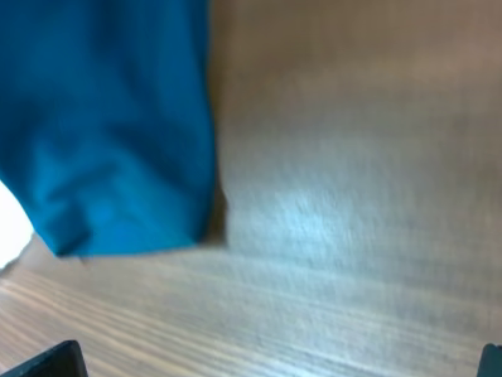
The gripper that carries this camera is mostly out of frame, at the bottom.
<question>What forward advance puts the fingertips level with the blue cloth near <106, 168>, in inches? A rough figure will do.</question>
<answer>Estimated 8 in.</answer>
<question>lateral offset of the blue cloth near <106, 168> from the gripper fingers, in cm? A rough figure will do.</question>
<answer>Roughly 13 cm to the left for the blue cloth near <106, 168>.</answer>
